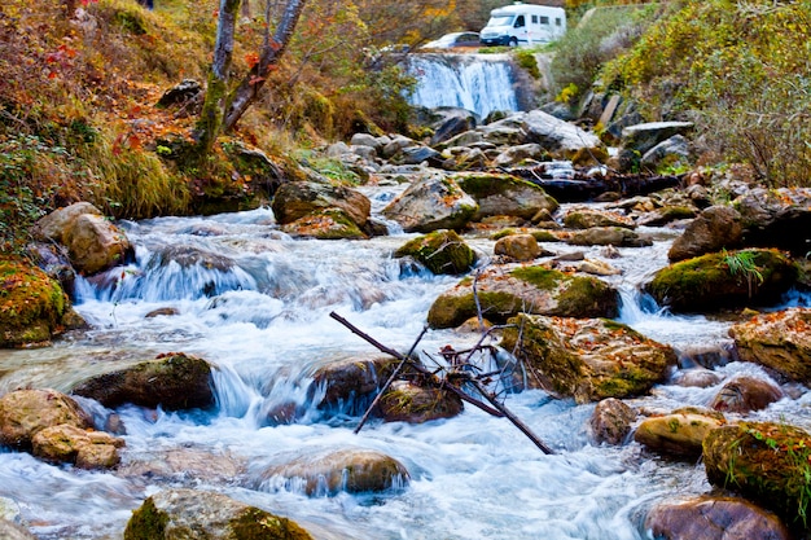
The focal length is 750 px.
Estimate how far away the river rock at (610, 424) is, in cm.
456.6
